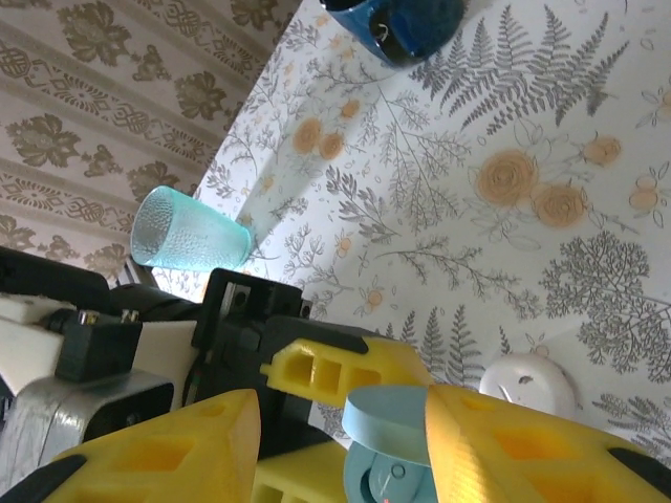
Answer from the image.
Two claims: the teal tumbler at (189,233) is to the left of the lid at (393,424), or the teal tumbler at (189,233) is to the right of the lid at (393,424), from the camera's view. Which direction appears in the false claim: left or right? -> right
If the arm must stay on the far side of the teal tumbler at (189,233) from the lid at (393,424), which side of the teal tumbler at (189,233) should it be on, right or left? -> left
With equal real widths, which would appear narrower in the image: the teal tumbler at (189,233) or the lid at (393,424)? -> the teal tumbler
